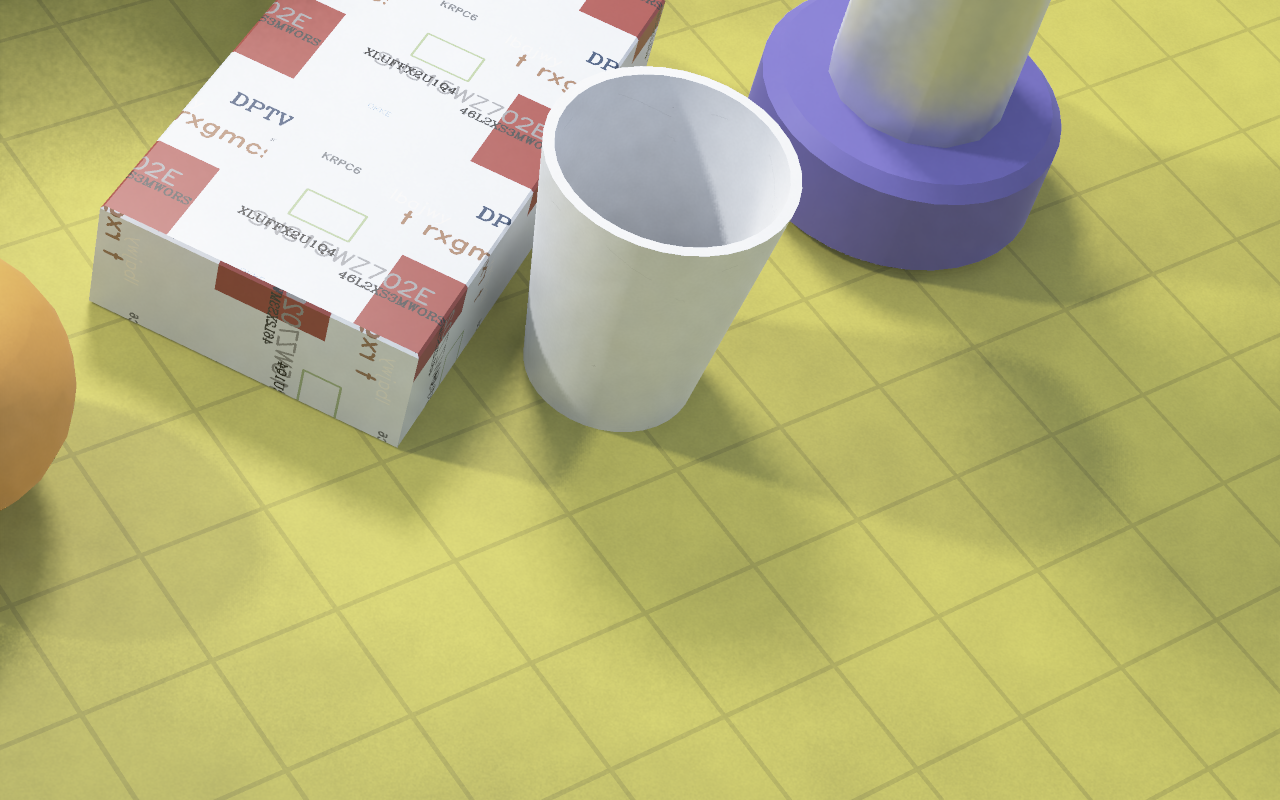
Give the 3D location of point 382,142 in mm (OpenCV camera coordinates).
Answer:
(-69, -69, 815)

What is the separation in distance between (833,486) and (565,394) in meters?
0.077

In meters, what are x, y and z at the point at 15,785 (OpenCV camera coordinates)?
(-0.144, 0.089, 0.704)

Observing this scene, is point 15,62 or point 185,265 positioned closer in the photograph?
point 185,265

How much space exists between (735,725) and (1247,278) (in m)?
0.246

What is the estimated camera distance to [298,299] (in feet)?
2.532

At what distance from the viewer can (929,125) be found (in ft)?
2.813

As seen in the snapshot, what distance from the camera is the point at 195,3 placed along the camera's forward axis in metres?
0.888

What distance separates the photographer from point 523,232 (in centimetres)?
82.8

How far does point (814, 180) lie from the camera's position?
862 millimetres

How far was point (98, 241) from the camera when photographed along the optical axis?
0.787m

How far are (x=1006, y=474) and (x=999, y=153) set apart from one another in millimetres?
96

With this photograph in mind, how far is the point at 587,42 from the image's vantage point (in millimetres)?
858

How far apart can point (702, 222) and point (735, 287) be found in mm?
48

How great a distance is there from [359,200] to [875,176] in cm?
15.0

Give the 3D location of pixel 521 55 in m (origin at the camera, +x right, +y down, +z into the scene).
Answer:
(-0.033, -0.096, 0.849)

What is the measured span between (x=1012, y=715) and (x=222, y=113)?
0.260 m

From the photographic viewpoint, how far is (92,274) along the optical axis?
796 mm

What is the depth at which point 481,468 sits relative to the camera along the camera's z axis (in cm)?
79.6

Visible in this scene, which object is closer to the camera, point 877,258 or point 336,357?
point 336,357

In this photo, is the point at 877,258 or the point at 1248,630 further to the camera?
the point at 877,258
